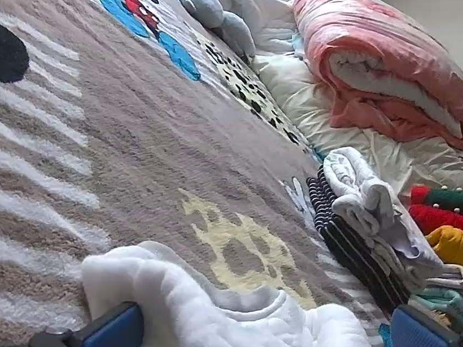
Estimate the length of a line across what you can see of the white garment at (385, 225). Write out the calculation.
Physical size: about 23.9 cm
Opposite edges: (325, 158), (432, 276)
Size in the image = sqrt((432 - 325)^2 + (276 - 158)^2) = 159 px
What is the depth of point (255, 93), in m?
0.795
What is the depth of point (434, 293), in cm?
65.3
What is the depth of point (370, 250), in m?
0.523
